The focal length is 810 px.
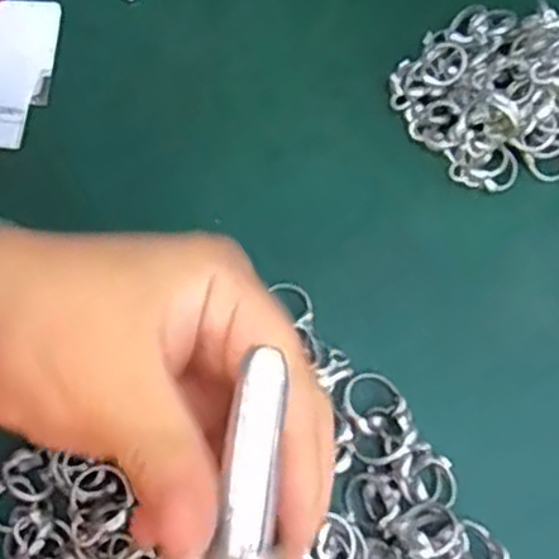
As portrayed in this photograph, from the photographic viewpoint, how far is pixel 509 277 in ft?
1.12

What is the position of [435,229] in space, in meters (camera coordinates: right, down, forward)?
(0.064, -0.021, 0.341)

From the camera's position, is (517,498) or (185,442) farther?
(517,498)

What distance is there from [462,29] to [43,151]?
0.19m

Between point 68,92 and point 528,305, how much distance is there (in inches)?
8.60

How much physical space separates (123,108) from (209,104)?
39 mm

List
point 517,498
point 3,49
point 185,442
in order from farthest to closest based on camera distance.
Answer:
point 3,49 > point 517,498 > point 185,442

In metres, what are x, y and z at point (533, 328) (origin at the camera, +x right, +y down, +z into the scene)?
(0.102, 0.019, 0.338)

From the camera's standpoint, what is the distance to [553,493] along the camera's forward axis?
0.32 metres

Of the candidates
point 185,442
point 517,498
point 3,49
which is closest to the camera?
point 185,442

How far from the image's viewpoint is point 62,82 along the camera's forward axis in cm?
35.7

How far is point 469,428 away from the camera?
1.081 ft

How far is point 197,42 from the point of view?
361 mm

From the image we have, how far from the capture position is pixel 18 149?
1.134 ft

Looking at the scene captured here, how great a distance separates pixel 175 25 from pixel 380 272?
5.83 inches

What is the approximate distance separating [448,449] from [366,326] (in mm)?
57

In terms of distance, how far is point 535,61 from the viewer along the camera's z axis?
333 millimetres

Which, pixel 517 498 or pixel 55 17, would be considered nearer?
pixel 517 498

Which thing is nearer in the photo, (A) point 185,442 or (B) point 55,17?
(A) point 185,442

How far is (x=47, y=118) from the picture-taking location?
0.35 meters

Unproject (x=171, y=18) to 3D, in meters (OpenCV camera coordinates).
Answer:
(-0.050, -0.122, 0.368)

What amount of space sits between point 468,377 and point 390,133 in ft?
0.35

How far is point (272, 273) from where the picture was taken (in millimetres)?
333
